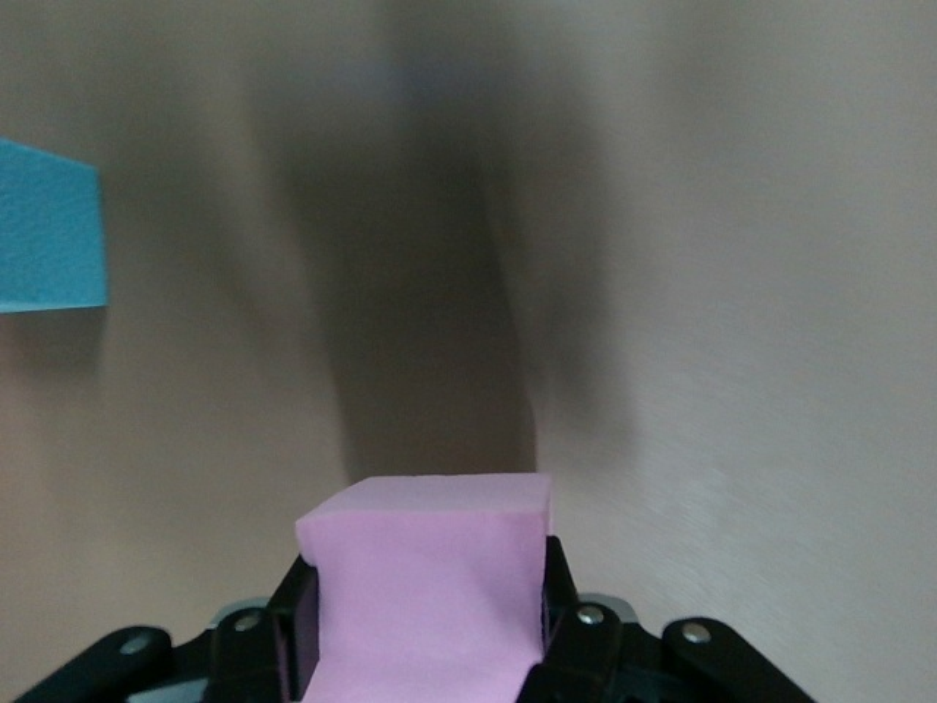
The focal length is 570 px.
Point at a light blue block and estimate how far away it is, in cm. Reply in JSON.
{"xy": [50, 196], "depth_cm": 22.0}
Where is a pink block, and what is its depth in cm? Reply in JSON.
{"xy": [428, 560], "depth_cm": 12.8}
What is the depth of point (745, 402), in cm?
19.9
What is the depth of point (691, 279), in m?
0.200
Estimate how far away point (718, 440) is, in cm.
20.1
